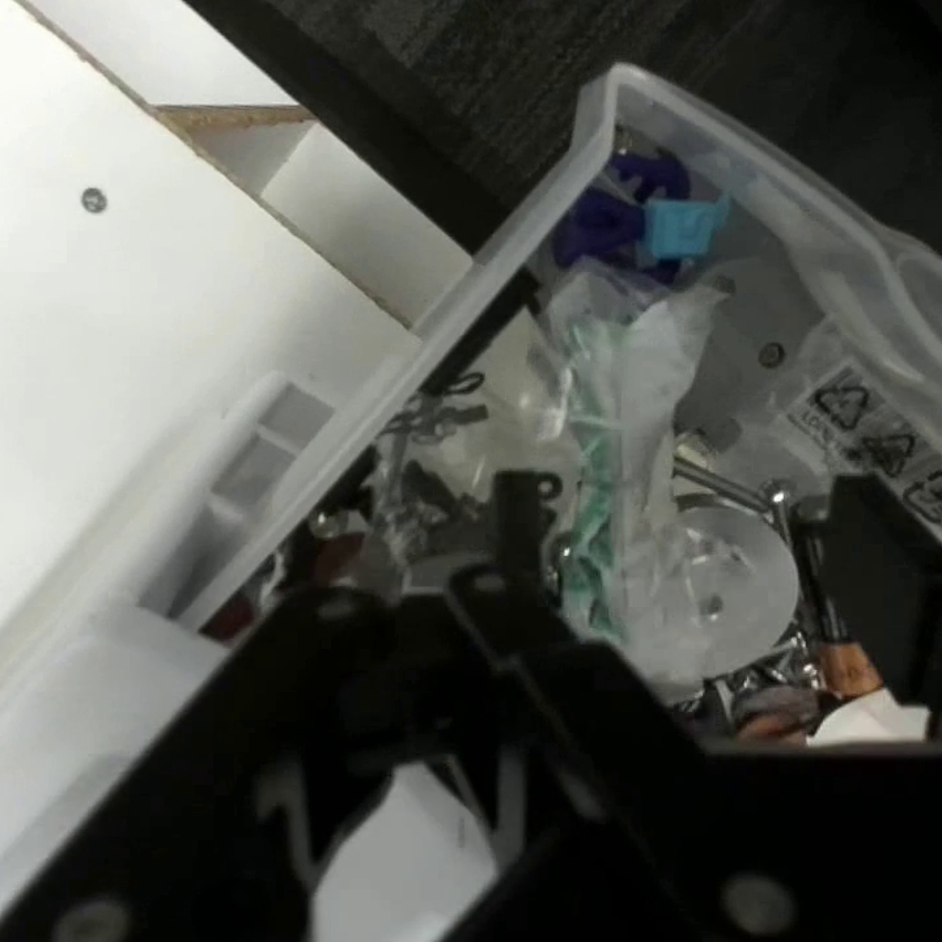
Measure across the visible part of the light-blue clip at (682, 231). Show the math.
True span: about 1.4 cm
Opposite edges: (645, 231), (715, 231)
Apparent span = 715 - 645 = 70 px
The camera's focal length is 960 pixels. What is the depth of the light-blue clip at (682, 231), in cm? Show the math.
Distance = focal length * true span / apparent span = 960 * 1.4 / 70 = 19.2 cm
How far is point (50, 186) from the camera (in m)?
0.301
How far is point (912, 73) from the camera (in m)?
1.035
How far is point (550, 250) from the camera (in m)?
0.198
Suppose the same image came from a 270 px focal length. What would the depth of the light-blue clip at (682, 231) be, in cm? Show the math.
Distance = focal length * true span / apparent span = 270 * 1.4 / 70 = 5.4 cm
